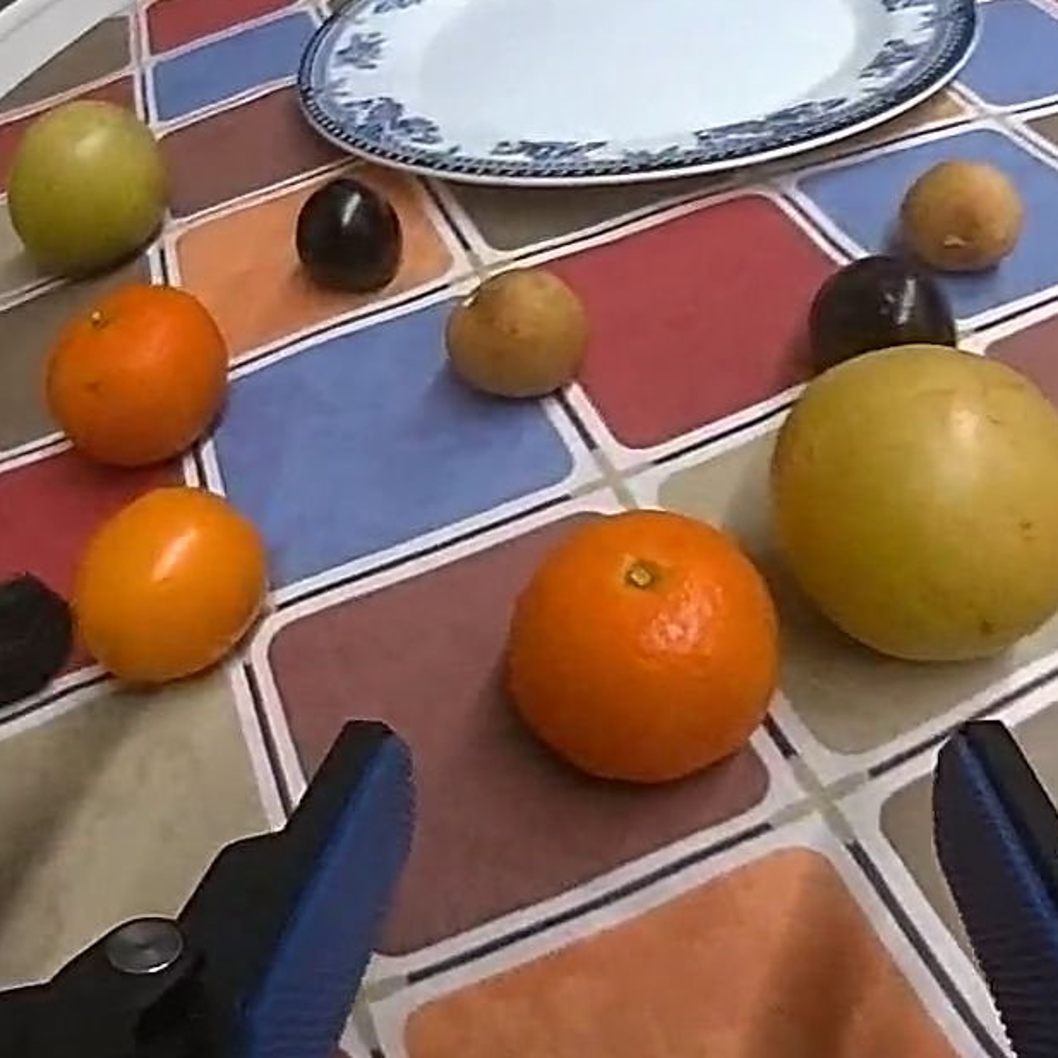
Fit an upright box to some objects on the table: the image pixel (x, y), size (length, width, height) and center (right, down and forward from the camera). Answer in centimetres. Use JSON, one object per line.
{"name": "orange citrus fruit", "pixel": [643, 647], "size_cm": [3.4, 3.3, 3.3], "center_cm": [1.7, 2.2, 15.2]}

